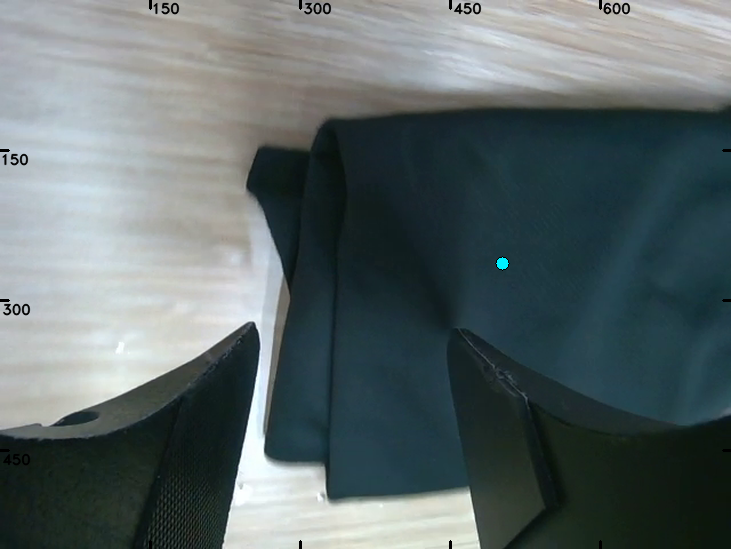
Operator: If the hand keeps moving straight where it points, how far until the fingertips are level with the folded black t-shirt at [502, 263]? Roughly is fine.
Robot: 36 mm
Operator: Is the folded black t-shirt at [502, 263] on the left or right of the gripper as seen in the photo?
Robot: Right
